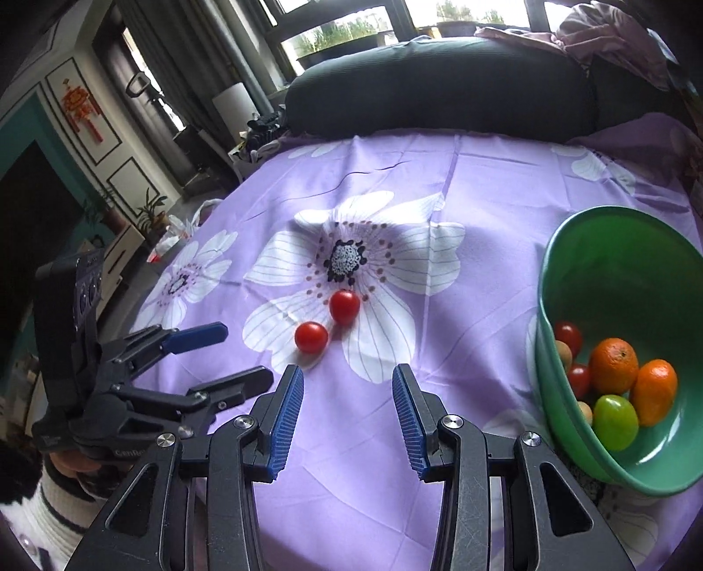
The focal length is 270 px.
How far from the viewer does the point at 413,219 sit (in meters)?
0.256

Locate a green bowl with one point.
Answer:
[553,280]

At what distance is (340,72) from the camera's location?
0.472 meters

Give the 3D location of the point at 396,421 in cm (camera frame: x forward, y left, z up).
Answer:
(17.1, -3.2, -8.2)

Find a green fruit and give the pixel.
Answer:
(617,421)

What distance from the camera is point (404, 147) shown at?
0.417 metres

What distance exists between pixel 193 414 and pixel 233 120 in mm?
1276

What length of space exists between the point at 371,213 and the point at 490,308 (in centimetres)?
17.0

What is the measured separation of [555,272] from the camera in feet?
0.489

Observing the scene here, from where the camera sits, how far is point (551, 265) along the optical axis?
12.8cm

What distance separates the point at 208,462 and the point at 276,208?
1.286 feet

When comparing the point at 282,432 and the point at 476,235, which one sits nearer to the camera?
the point at 282,432

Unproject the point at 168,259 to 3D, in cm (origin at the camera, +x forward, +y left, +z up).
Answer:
(79.1, 63.5, 14.9)

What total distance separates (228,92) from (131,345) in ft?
3.933

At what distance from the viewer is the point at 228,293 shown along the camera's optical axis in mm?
286

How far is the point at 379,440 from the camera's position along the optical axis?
0.165 m

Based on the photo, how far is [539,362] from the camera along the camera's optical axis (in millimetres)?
128

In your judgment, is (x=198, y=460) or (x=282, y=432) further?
(x=282, y=432)

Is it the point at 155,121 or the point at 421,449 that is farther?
the point at 155,121
